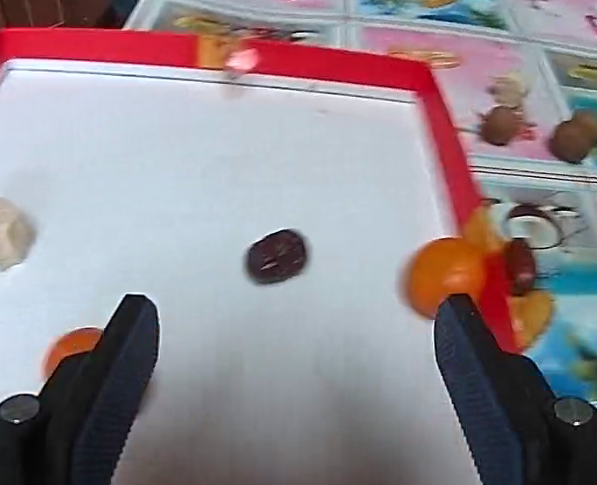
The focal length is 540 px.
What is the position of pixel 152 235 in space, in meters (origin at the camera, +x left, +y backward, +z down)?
(0.064, -0.230, -0.002)

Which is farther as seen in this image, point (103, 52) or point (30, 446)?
point (103, 52)

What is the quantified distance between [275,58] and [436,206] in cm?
12.3

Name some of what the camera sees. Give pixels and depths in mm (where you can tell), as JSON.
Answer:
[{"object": "orange", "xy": [69, 350]}, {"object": "pale chunk", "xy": [1, 234], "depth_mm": 197}, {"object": "dark date", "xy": [276, 256], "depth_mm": 222}]

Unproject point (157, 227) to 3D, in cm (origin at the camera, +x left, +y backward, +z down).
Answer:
(6.2, -23.3, -0.6)

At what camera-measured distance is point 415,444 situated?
0.614 ft

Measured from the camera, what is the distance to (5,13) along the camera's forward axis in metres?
1.279

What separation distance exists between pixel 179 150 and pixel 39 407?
20.2cm

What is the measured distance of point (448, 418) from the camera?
194mm

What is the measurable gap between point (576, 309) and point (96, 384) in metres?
0.222

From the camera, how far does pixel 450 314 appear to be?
107mm

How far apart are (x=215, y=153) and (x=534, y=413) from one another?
21.8cm

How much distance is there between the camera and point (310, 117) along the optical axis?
0.294m

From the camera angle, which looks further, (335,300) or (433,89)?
(433,89)

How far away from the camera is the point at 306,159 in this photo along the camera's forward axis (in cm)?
27.2

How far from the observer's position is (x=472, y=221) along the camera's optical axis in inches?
9.15

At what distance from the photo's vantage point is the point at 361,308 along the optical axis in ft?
0.725

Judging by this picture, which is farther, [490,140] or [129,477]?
[490,140]
